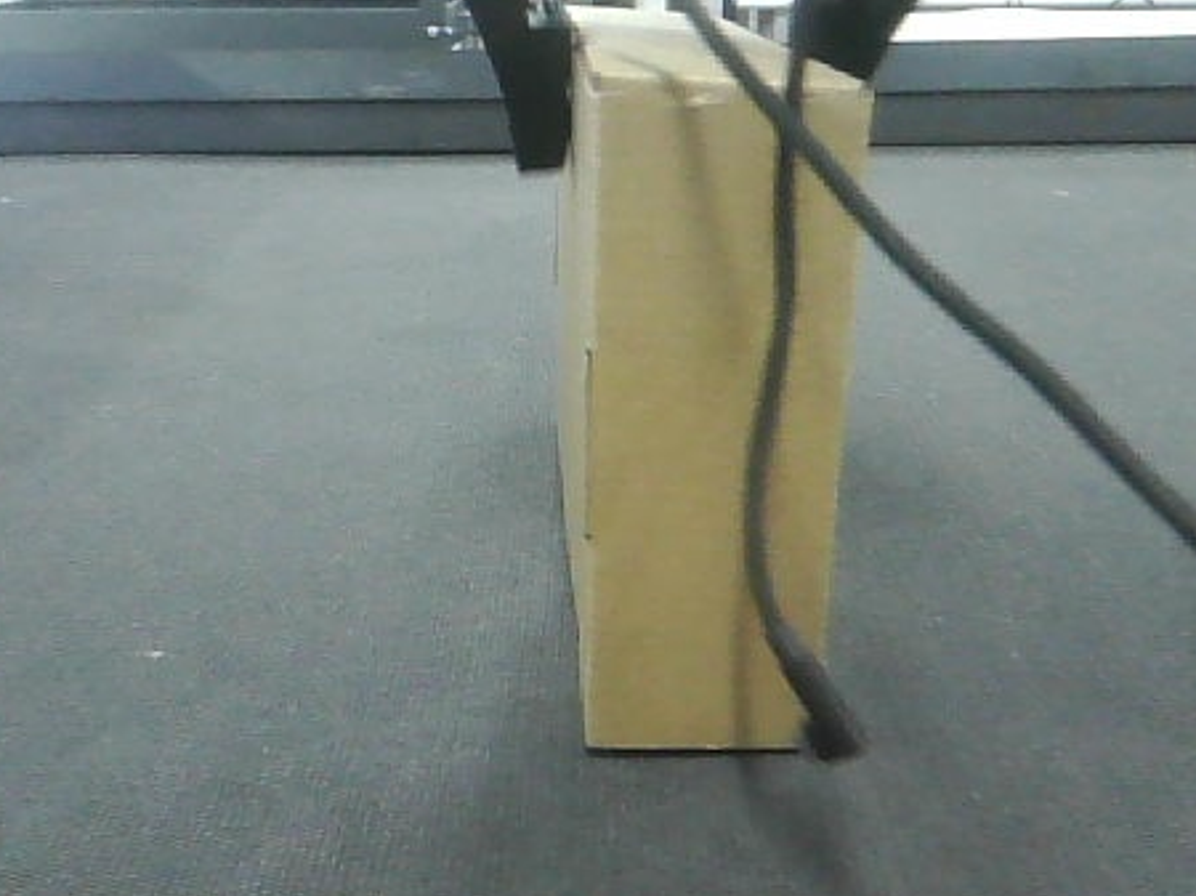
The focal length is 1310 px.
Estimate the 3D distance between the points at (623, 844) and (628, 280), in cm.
12.1
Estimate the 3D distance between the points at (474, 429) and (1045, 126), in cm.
68.4
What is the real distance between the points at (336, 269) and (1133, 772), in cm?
56.1
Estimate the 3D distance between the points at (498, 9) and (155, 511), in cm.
22.5
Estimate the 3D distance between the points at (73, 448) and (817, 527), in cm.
34.3
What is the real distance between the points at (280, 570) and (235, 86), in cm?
73.0
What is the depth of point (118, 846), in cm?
29.0
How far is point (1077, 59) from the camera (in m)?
0.99
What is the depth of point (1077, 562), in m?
0.41
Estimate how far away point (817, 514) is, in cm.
28.2
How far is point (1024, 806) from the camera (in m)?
0.29
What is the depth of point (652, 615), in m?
0.29
